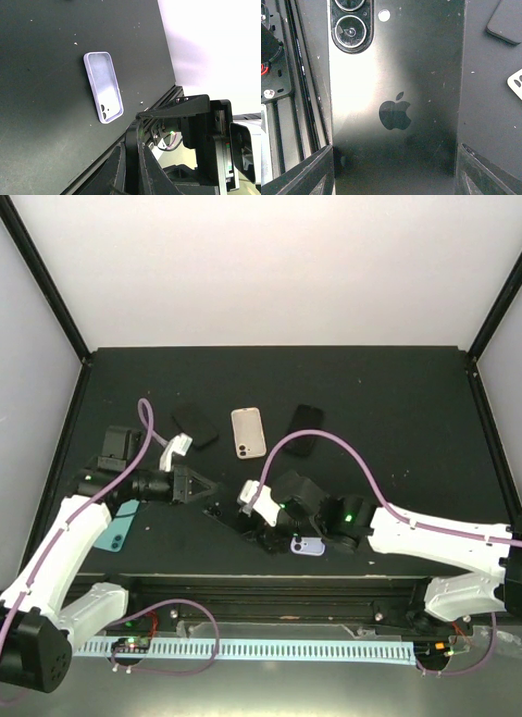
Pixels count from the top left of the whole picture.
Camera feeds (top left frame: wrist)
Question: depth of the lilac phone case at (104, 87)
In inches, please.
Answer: Roughly 13.9 in

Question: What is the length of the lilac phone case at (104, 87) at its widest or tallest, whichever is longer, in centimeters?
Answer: Roughly 15.3 cm

